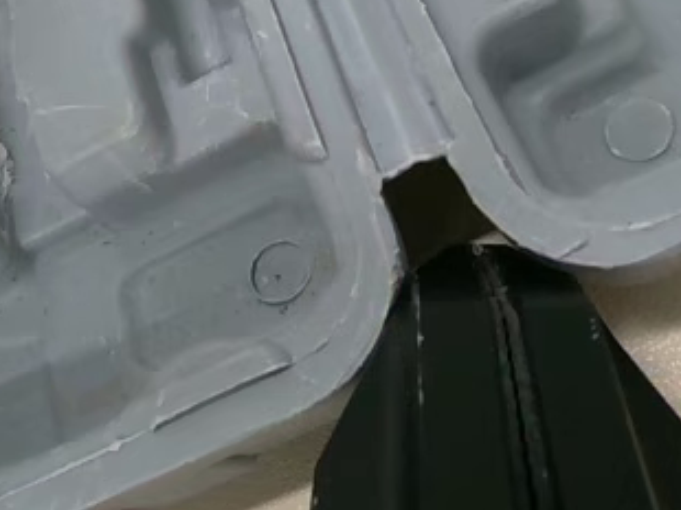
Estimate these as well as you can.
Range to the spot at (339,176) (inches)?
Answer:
3.5
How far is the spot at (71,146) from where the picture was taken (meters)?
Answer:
0.111
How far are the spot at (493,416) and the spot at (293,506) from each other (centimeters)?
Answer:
4.0
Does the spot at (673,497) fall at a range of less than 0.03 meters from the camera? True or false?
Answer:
False
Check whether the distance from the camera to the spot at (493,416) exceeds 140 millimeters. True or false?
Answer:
False
